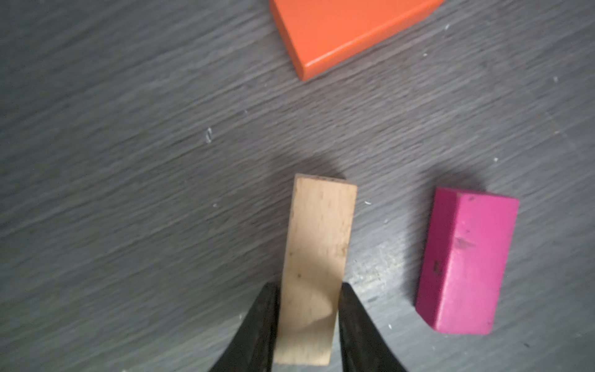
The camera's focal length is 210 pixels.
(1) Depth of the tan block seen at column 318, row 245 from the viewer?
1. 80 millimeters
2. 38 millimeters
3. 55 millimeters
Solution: 1. 80 millimeters
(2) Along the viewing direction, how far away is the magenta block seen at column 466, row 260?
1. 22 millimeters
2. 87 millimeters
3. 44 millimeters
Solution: 2. 87 millimeters
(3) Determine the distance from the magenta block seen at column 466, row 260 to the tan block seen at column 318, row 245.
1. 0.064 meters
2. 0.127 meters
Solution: 1. 0.064 meters
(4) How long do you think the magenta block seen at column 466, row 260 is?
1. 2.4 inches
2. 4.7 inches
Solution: 1. 2.4 inches
